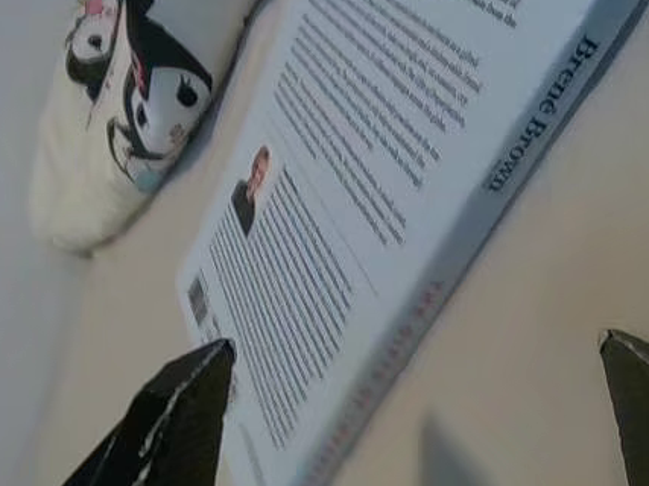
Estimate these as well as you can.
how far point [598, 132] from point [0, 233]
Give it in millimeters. 891
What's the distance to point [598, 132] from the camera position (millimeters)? 120
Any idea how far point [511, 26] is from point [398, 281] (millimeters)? 64
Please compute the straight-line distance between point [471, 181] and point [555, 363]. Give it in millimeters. 44
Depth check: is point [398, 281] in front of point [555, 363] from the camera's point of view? no
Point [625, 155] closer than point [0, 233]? yes
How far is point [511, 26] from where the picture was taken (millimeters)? 134
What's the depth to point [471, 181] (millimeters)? 136
